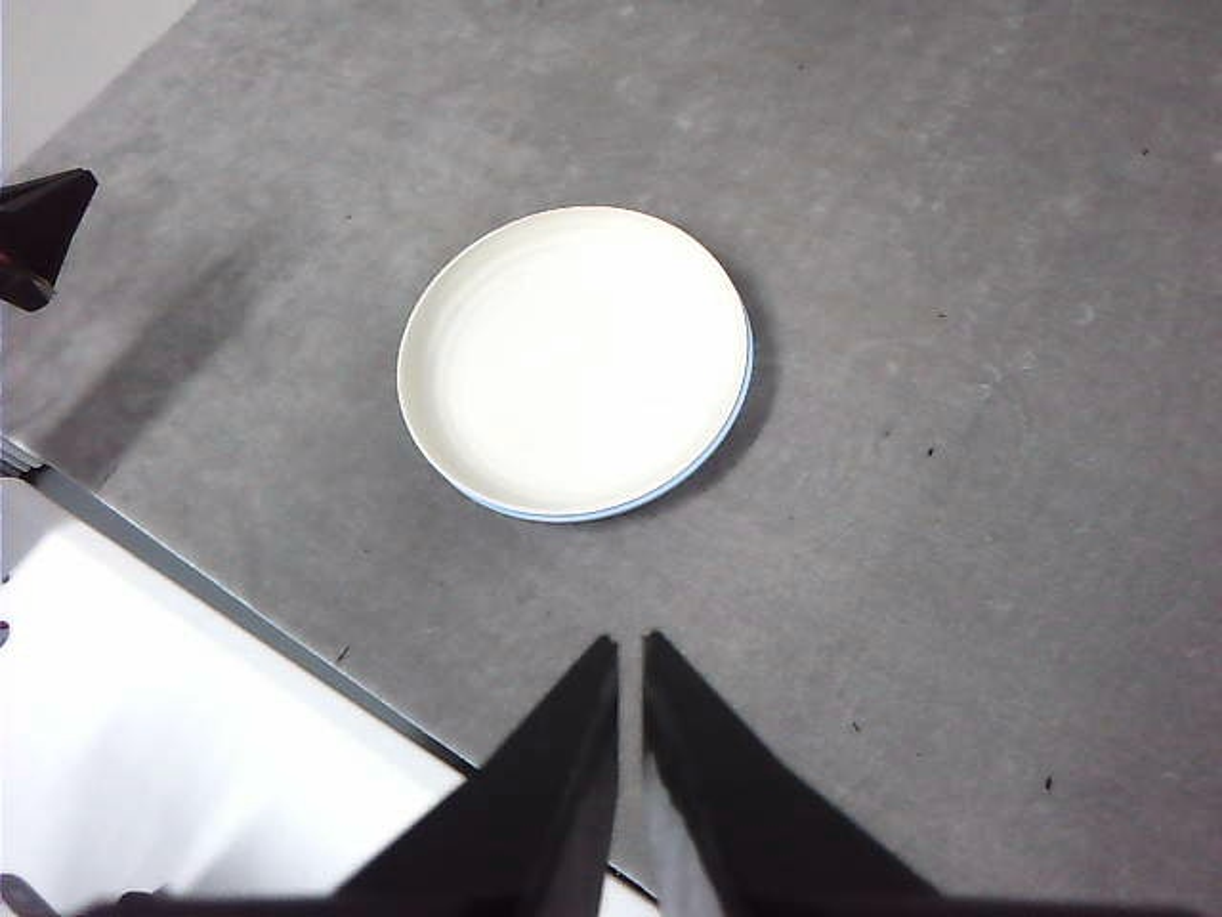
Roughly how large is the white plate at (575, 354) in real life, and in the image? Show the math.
Actual span ≈ 20.1 cm
Edges: (417, 442), (731, 285)
Span in the image = √((731 − 417)² + (442 − 285)²) = 351 px
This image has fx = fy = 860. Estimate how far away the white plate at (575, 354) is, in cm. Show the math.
Distance from the camera = focal length × actual span ÷ span in the image = 860 × 20.1 ÷ 351 = 49.2 cm
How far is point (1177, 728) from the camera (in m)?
0.370
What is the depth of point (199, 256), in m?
0.629
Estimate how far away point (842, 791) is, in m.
0.384
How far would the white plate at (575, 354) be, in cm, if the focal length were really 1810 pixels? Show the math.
Distance from the camera = focal length × actual span ÷ span in the image = 1810 × 20.1 ÷ 351 = 103.6 cm
